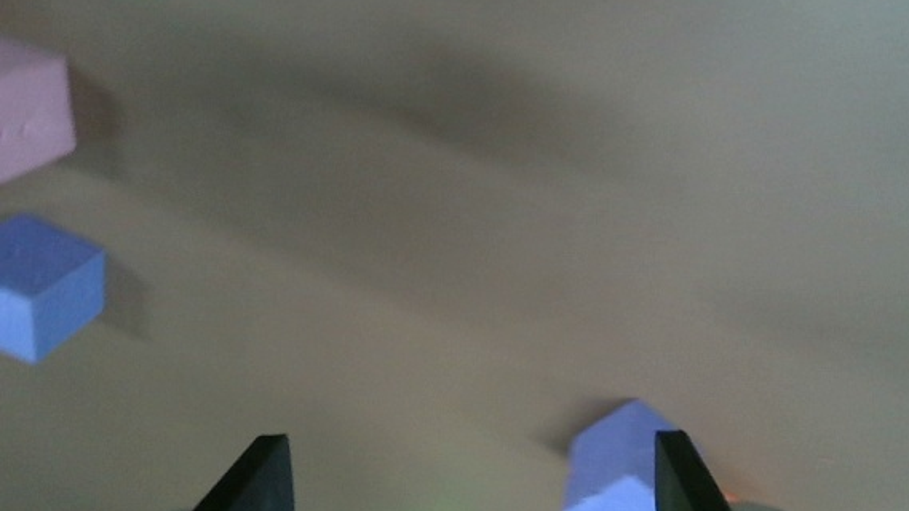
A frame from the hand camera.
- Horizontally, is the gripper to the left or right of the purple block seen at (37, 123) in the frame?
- Right
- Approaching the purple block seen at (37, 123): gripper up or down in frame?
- Up
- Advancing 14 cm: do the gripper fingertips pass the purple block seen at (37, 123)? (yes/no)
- No
